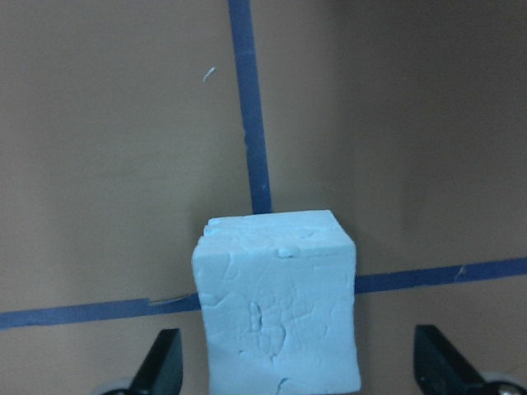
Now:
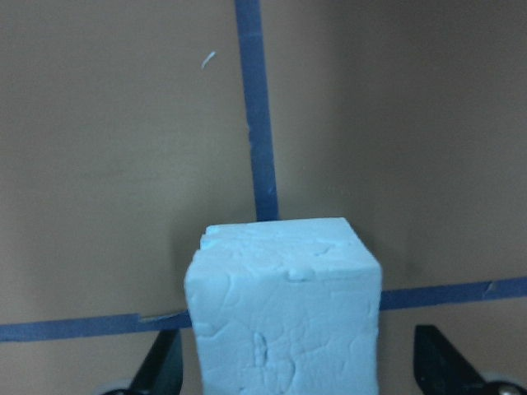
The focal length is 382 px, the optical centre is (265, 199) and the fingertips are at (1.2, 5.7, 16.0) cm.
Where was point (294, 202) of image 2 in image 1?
[285, 197]
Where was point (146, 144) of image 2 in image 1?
[156, 147]
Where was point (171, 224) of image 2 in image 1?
[178, 217]
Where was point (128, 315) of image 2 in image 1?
[139, 300]
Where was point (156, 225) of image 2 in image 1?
[164, 218]
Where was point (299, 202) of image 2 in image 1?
[290, 197]
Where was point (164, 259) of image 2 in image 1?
[172, 249]
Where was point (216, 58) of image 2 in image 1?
[216, 72]
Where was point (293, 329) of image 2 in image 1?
[282, 298]
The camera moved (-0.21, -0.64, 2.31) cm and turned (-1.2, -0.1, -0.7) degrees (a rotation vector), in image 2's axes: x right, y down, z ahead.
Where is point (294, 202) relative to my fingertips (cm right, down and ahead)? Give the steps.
Same point in image 1: (285, 197)
Lens distortion: small
Corrected for the turn = (285, 197) rotated by (1.2, 0.1, 0.7) degrees = (286, 189)
Parallax in y = 189 - 202 = -13 px
Pixels from centre = 189 - 199 = -10 px
Depth = (focal length × move down - pixels from centre × move ahead) / parallax = (382 × (-0.64) - (-10) × 2.31) / (-13) = (-244.48 - (-23.1)) / (-13) = -221.38 / (-13) = 17.0 cm
Right of the camera = (x - centre x) × depth / focal length = (294 - 265) × 17.0 / 382 = 1.3 cm
Down from the camera = (y - centre y) × depth / focal length = (202 - 199) × 17.0 / 382 = 0.1 cm
From the fingertips = (right, down, depth) - fingertips = (1.3, 0.1, 17.0) - (1.2, 5.7, 16.0) = (0.1, -5.6, 1.0) cm
Between the fingers? no
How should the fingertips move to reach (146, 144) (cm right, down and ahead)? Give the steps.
Same point in image 1: (156, 147)
Lens distortion: small
Corrected for the turn = (156, 147) rotated by (1.2, 0.1, 0.7) degrees = (157, 138)
Parallax in x = 157 - 146 = 11 px
Pixels from centre = 157 - 265 = -108 px
Depth = (focal length × move right - pixels from centre × move ahead) / parallax = (382 × (-0.21) - (-108) × 2.31) / 11 = (-80.22 - (-249.48)) / 11 = 169.26 / 11 = 15.4 cm
Right of the camera = (x - centre x) × depth / focal length = (146 - 265) × 15.4 / 382 = -4.8 cm
Down from the camera = (y - centre y) × depth / focal length = (144 - 199) × 15.4 / 382 = -2.2 cm
From the fingertips = (right, down, depth) - fingertips = (-4.8, -2.2, 15.4) - (1.2, 5.7, 16.0) = (-6.0, -7.9, -0.6) cm
Between the fingers? no
